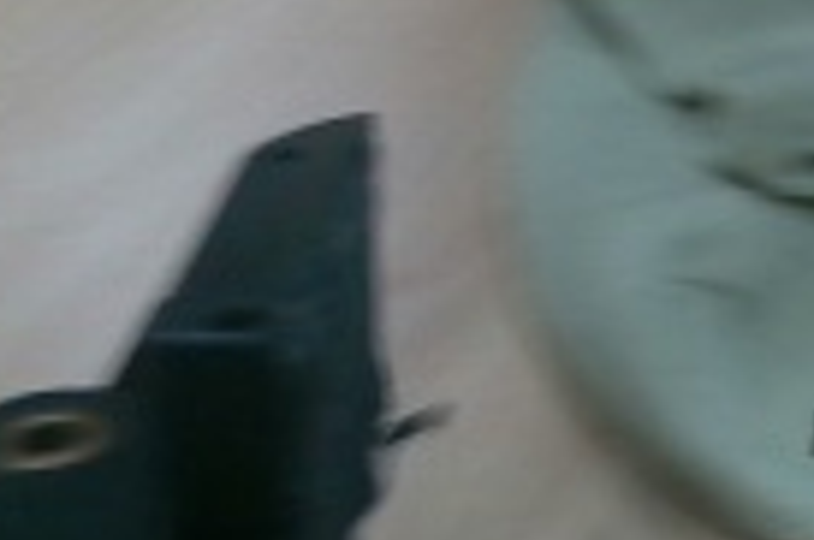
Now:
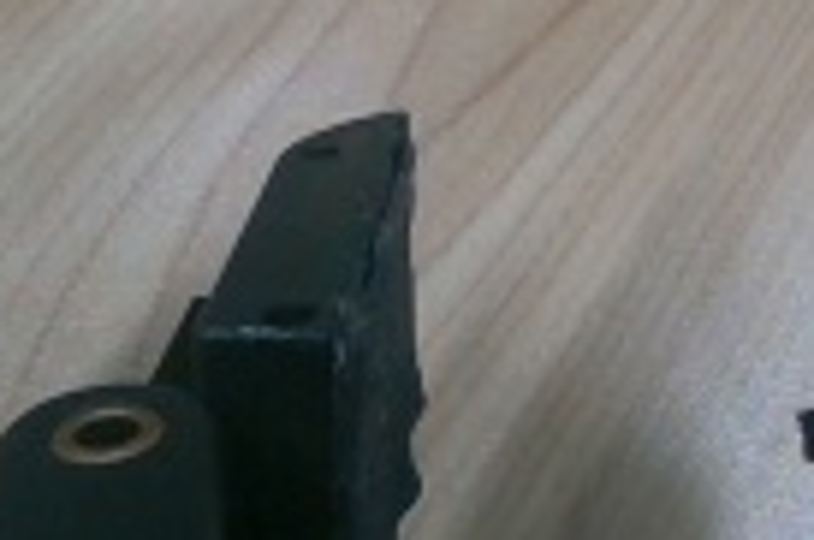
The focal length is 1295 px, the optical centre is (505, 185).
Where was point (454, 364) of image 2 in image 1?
out of view
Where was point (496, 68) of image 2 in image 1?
hidden
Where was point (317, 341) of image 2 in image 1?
on the gripper
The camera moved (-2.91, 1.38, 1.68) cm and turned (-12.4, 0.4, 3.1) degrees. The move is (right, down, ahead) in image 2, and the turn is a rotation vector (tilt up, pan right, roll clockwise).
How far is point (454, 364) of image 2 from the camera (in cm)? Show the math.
In image 1: out of view, so can't triangulate
Depth by eye ≈ 12.2 cm
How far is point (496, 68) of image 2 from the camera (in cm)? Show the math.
In image 1: hidden, so can't triangulate
Depth by eye ≈ 13.9 cm
